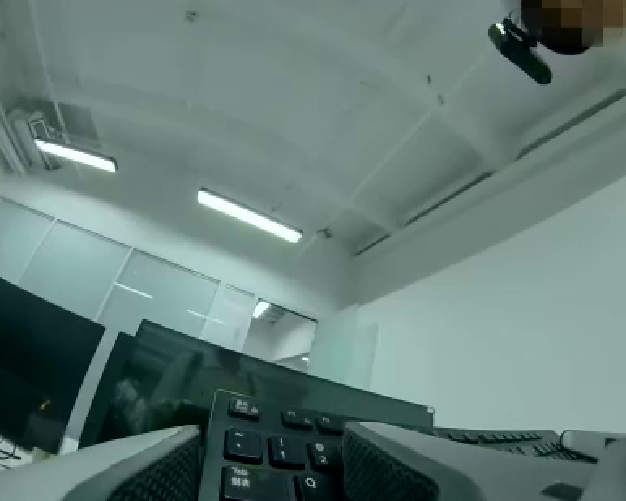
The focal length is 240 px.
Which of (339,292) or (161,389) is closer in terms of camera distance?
(161,389)

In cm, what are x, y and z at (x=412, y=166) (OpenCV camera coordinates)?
(110.4, -95.0, 271.3)

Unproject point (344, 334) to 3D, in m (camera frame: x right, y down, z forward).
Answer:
(0.377, 0.937, 2.665)

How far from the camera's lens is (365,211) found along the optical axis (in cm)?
313.9

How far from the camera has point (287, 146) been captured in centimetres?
281.2

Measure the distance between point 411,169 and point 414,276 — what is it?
1.191m

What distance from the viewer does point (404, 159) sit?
2672 millimetres

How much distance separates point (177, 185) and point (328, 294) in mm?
2692

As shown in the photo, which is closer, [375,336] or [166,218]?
[375,336]

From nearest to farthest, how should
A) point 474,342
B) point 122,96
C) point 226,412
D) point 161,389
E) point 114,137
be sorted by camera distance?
point 226,412 → point 161,389 → point 474,342 → point 122,96 → point 114,137

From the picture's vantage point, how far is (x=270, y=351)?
318.1cm

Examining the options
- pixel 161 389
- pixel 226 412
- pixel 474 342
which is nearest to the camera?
pixel 226 412

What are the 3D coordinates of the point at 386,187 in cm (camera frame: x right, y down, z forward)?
(90.3, -78.4, 305.5)

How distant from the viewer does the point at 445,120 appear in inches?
77.43

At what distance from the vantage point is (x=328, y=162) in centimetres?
288.2

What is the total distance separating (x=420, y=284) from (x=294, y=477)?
2522mm

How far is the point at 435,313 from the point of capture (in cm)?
198.7

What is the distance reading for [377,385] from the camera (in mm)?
2091

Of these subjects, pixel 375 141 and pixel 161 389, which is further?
pixel 375 141

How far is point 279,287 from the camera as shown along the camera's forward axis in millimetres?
3254

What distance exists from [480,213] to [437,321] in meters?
1.200

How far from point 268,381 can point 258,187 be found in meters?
3.194

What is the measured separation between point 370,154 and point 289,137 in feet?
2.909
